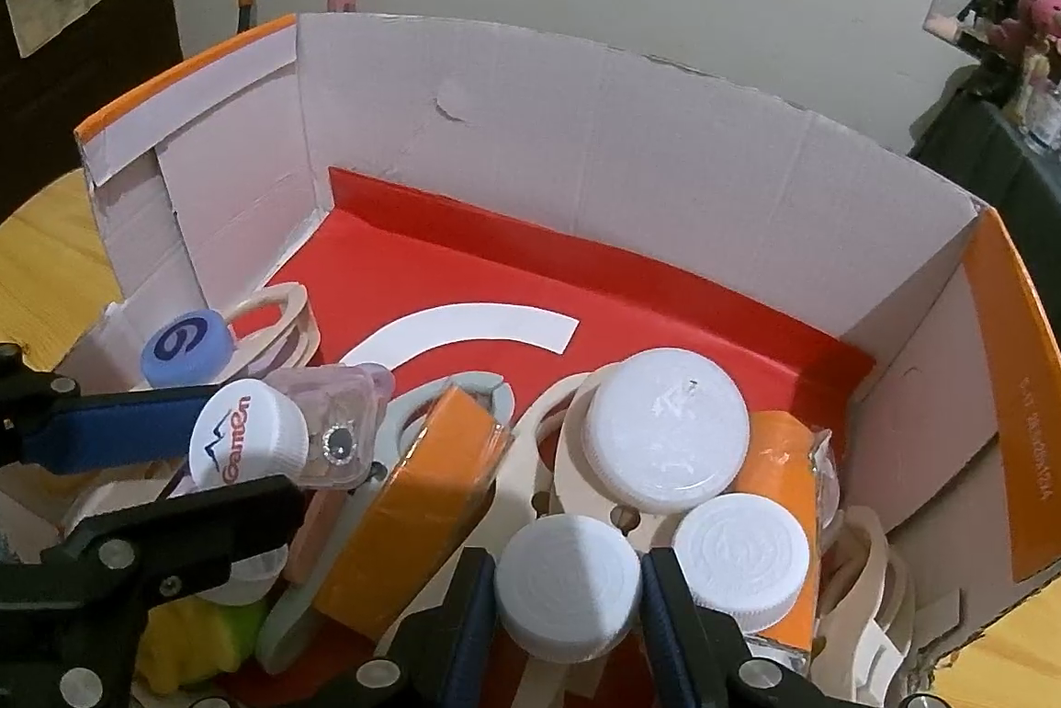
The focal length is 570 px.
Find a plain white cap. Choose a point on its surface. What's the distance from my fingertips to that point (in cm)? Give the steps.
Where the fingertips would meet: pixel (568, 577), depth ≈ 12.9 cm
Plain white cap: pixel (667, 429), depth ≈ 12.9 cm
Ahead = object depth - fingertip depth = 12.9 - 12.9 = 0.0 cm
Right of the fingertips ≈ 2.3 cm
Down from the fingertips ≈ -3.4 cm
Straight-line distance = sqrt(ahead^2 + right^2 + down^2) = sqrt(0.0^2 + 2.3^2 + (-3.4)^2) = 4.1 cm
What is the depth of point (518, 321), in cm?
22.5
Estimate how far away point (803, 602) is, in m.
0.12
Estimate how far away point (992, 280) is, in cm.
12.8
